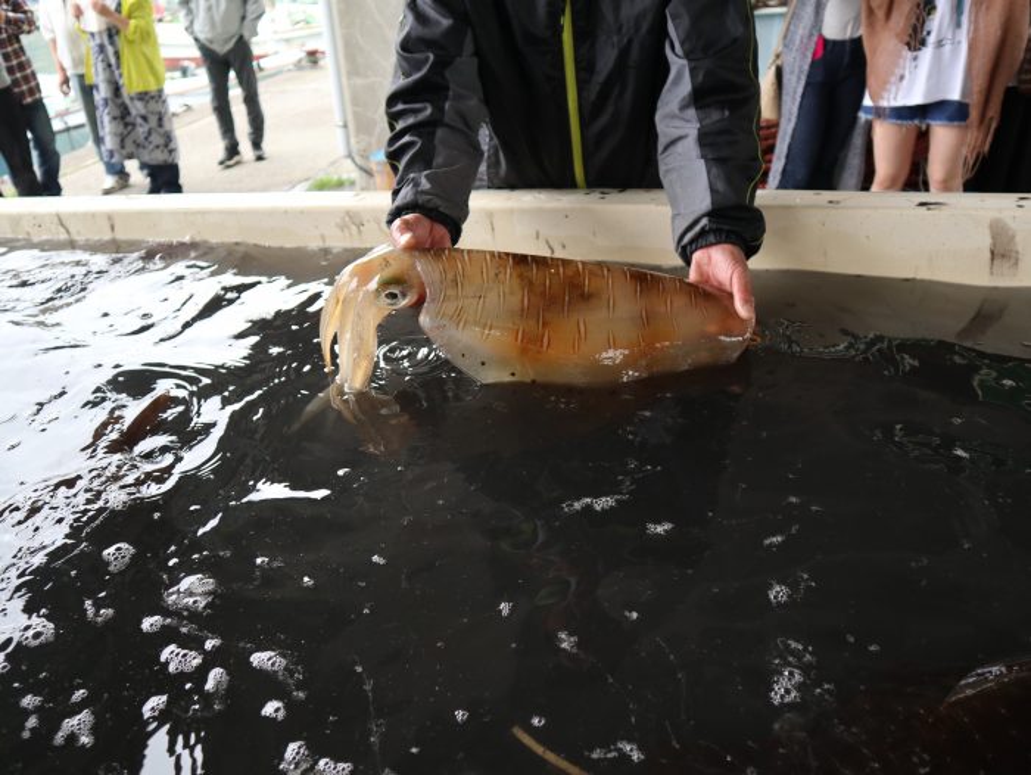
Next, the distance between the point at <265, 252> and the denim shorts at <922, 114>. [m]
Between the point at <265, 252> and the denim shorts at <922, 114>, the distance is 2.72m.
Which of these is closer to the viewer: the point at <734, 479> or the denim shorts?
Of the point at <734, 479> and the denim shorts, nearest the camera position is the point at <734, 479>.
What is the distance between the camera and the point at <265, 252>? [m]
In camera coordinates, the point at <265, 252> has a depth of 4.26m.
